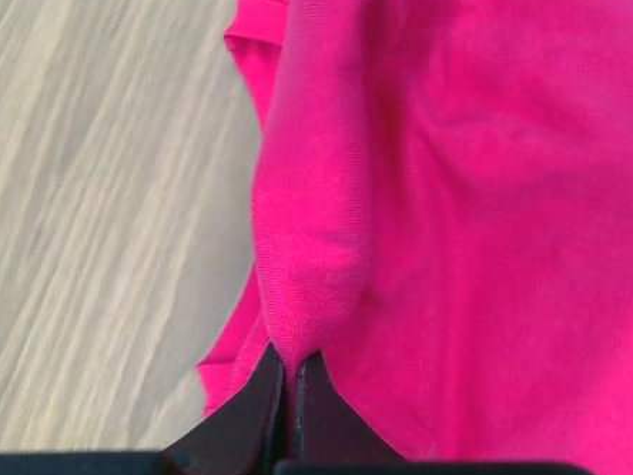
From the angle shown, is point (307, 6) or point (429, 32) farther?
point (429, 32)

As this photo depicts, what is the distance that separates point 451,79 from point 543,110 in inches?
1.39

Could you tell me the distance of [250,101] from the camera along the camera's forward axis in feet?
0.865

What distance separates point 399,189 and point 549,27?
78mm

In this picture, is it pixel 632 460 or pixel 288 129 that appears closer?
pixel 288 129

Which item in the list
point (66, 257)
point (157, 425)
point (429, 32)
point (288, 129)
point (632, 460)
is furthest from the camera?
point (66, 257)

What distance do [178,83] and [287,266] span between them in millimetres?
176

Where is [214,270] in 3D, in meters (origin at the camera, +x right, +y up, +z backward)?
(-0.047, -0.015, -0.258)

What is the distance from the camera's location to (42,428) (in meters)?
0.269

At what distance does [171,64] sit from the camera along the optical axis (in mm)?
276

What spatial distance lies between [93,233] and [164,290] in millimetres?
48

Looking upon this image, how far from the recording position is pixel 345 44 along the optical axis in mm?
152

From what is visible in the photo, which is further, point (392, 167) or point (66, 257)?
point (66, 257)

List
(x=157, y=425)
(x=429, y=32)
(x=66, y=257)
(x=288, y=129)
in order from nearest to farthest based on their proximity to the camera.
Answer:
1. (x=288, y=129)
2. (x=429, y=32)
3. (x=157, y=425)
4. (x=66, y=257)

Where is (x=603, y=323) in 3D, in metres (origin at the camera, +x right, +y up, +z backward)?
(0.099, -0.029, -0.189)

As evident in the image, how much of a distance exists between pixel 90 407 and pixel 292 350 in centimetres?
18.3

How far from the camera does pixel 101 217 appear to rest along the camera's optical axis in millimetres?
275

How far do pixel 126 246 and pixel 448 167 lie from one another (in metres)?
0.157

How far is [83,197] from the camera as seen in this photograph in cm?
27.9

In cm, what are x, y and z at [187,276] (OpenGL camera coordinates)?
(-6.0, -1.8, -26.1)

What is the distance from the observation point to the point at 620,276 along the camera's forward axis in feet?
0.620

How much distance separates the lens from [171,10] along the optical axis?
0.279 metres

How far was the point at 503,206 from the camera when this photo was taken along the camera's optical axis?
0.201 meters
